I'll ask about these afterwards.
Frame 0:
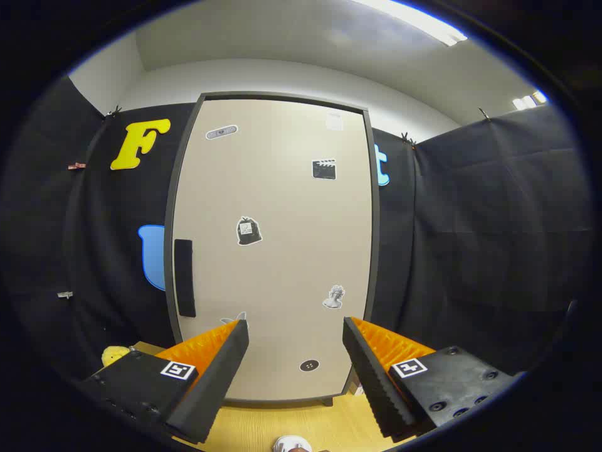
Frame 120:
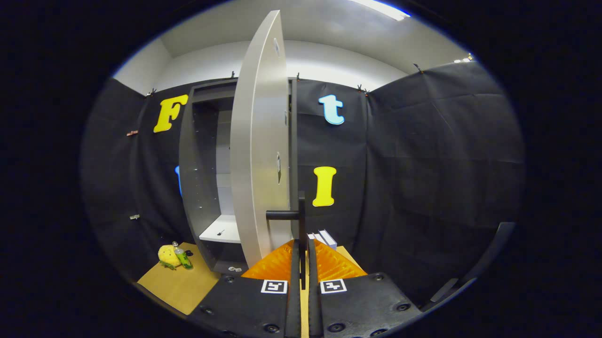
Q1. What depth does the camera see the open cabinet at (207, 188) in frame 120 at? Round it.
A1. From where the picture was taken, the open cabinet at (207, 188) in frame 120 is about 0.55m away.

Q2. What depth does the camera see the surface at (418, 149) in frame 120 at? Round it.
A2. The camera sees the surface at (418, 149) in frame 120 at a depth of 0.66m.

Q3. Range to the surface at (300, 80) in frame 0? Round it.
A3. From the look of it, the surface at (300, 80) in frame 0 is 0.97m from the camera.

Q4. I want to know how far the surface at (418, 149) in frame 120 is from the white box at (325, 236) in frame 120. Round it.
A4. The real-world distance between the surface at (418, 149) in frame 120 and the white box at (325, 236) in frame 120 is approximately 0.70m.

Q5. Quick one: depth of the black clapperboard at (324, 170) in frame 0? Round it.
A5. The photo places the black clapperboard at (324, 170) in frame 0 at a depth of 0.35m.

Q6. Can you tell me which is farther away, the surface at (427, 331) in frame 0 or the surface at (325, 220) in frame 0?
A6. When the surface at (427, 331) in frame 0 and the surface at (325, 220) in frame 0 are compared by camera distance, the farther is the surface at (427, 331) in frame 0.

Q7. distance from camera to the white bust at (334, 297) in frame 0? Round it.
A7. From where the picture was taken, the white bust at (334, 297) in frame 0 is about 0.34m away.

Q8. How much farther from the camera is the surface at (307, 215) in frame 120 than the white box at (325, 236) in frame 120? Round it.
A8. Behind the white box at (325, 236) in frame 120, at a greater camera distance, sits the surface at (307, 215) in frame 120, by 0.35m.

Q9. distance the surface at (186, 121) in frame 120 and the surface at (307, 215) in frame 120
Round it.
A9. The 3D distance between the surface at (186, 121) in frame 120 and the surface at (307, 215) in frame 120 comes to 0.87m.

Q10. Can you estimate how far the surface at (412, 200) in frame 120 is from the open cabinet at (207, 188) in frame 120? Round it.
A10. Between the open cabinet at (207, 188) in frame 120 and the surface at (412, 200) in frame 120, the distance is 1.02m.

